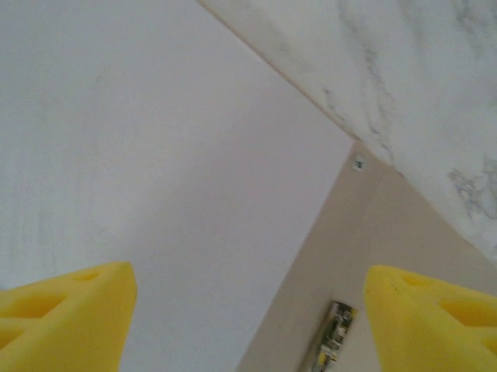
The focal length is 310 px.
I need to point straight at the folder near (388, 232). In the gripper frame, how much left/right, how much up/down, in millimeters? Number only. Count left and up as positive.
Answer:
[-107, -76]
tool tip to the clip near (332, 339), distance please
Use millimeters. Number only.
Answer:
160
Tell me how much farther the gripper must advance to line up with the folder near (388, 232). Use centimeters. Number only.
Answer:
12.0
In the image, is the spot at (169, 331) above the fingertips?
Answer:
no
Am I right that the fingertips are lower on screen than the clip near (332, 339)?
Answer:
no
